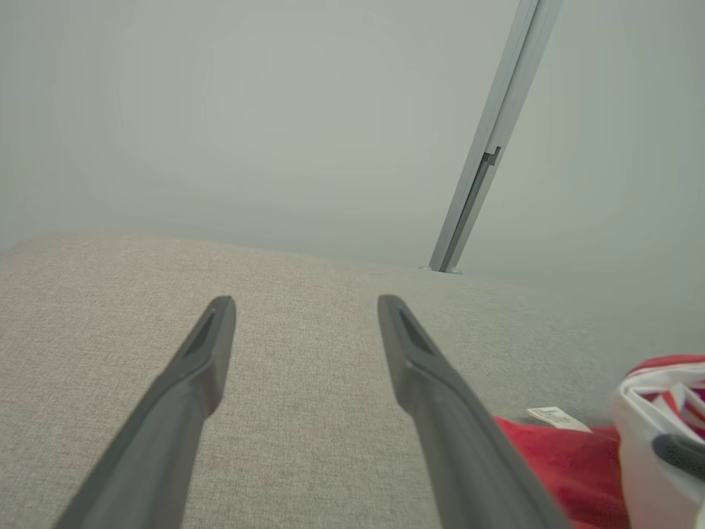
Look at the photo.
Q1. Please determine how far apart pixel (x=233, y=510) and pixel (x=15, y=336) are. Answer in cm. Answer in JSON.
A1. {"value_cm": 21}

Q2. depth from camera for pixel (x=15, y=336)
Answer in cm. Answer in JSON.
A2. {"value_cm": 23}

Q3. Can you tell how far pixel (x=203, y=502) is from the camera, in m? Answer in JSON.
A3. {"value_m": 0.17}

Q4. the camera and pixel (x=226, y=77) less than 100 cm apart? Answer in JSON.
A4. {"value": true}

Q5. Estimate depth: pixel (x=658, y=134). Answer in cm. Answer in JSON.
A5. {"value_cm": 74}

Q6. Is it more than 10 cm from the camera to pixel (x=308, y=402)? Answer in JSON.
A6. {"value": true}

